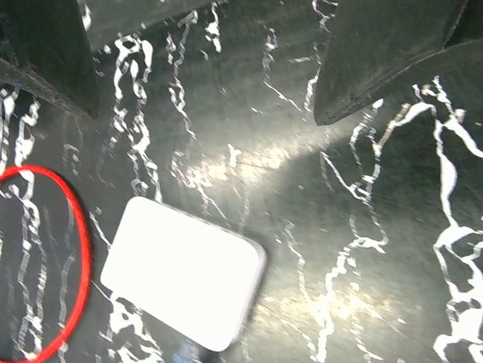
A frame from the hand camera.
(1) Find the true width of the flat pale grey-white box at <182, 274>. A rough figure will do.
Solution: ~71 mm
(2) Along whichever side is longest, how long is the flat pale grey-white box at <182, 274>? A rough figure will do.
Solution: ~108 mm
